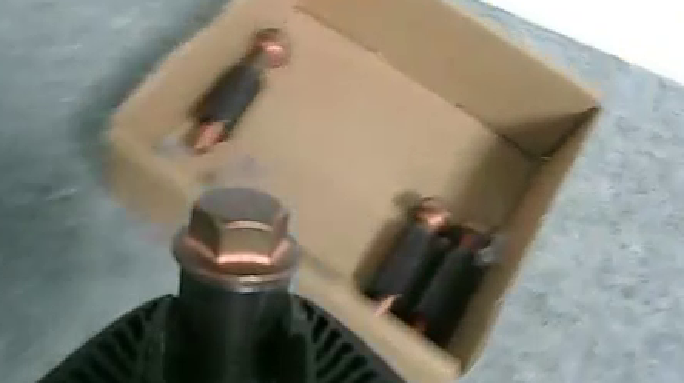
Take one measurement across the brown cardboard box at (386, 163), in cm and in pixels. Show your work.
Actual size ≈ 15.4 cm
Endpoints: (190, 41), (524, 250)
Apparent size = √((524 − 190)² + (250 − 41)²) = 394 px
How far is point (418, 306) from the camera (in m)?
0.274
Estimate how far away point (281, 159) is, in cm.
31.3
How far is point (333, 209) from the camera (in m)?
0.305
